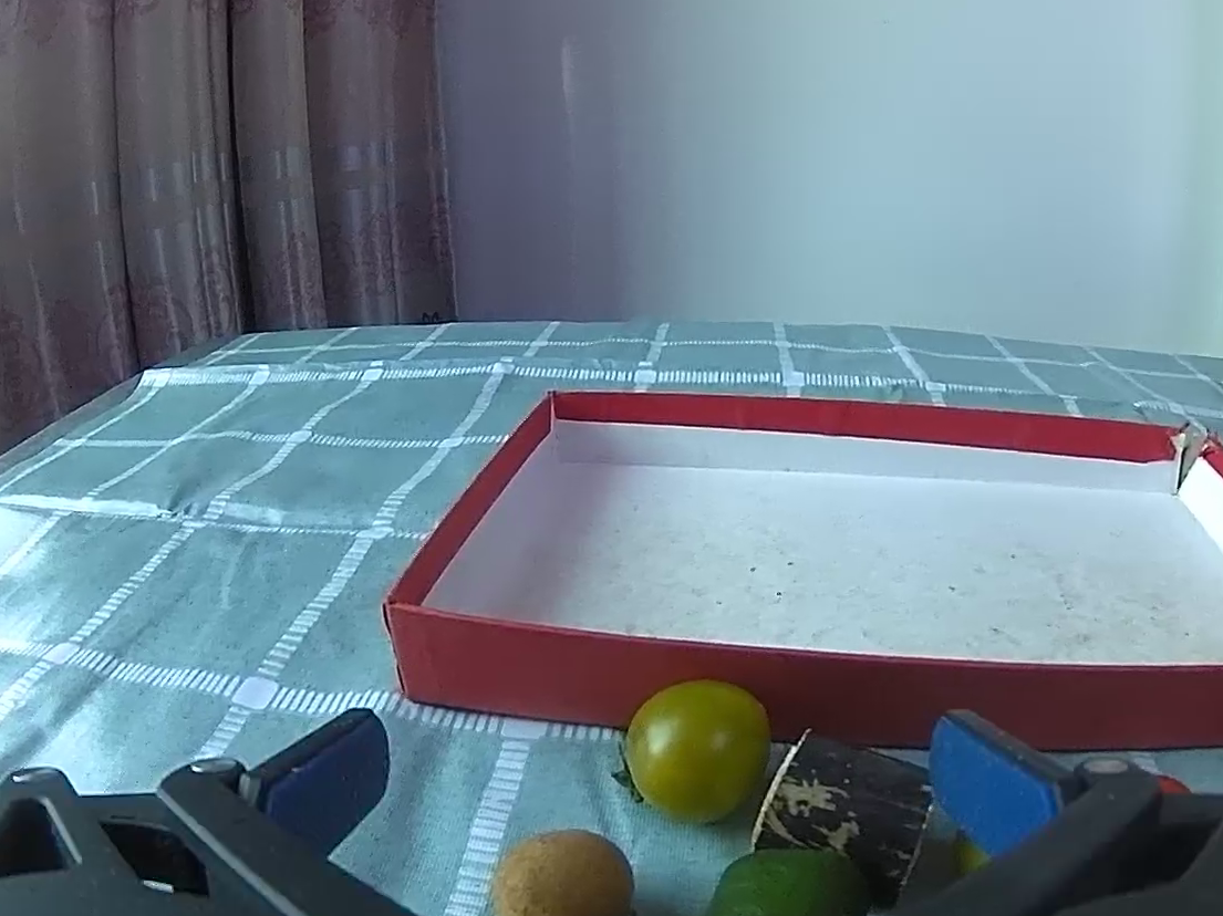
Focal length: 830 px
Is the measured width of the green tomato near <698, 751> below 7 cm?
Options: No | Yes
Yes
Versus the red tray near <907, 696>, is the tan round fruit near <563, 884> further right or further left in the image?
Options: left | right
left
Does the green fruit near <785, 897> appear to the left or to the right of the tan round fruit near <563, 884> in the frame?
Options: right | left
right
Moving the green tomato near <698, 751> toward the red tray near <907, 696>: is that a move to the left or to the right in this view?
Options: right | left
right
With respect to the picture, does the green tomato near <698, 751> head down or up to reach the green fruit near <785, 897>?
Options: down | up
down
Looking from the green fruit near <785, 897> in the image, is the red tray near <907, 696> up or down?
Options: down | up
up
